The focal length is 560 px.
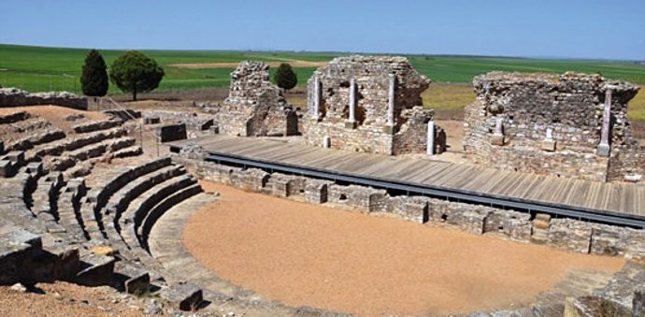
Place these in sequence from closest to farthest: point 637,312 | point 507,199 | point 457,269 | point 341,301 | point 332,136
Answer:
point 637,312 → point 341,301 → point 457,269 → point 507,199 → point 332,136

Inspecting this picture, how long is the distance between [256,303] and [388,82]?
43.3 feet

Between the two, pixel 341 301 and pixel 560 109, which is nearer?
pixel 341 301

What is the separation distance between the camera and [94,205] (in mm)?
14164

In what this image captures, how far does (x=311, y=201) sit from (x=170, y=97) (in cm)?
3547

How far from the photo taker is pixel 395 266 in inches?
507

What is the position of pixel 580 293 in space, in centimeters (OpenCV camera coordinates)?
(540, 282, 1168)

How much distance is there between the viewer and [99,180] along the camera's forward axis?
1647 centimetres

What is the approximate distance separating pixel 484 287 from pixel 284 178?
8583 mm

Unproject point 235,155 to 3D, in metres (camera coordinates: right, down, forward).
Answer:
(-3.25, -0.10, 20.73)

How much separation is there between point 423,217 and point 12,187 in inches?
420

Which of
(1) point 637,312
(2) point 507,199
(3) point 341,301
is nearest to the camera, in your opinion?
(1) point 637,312

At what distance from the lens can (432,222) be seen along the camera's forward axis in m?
16.2

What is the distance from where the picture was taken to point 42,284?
24.9 feet

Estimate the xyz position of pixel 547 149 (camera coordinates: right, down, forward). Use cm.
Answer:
(731, -30, 1811)

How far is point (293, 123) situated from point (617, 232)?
1514cm

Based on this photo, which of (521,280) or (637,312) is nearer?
(637,312)

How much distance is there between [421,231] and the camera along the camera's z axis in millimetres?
15539

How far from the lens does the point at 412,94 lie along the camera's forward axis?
21.8 meters

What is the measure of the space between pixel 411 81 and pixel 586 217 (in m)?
8.99

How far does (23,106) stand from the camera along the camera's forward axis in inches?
867

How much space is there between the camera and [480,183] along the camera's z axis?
16.8 meters

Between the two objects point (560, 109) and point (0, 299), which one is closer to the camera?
point (0, 299)
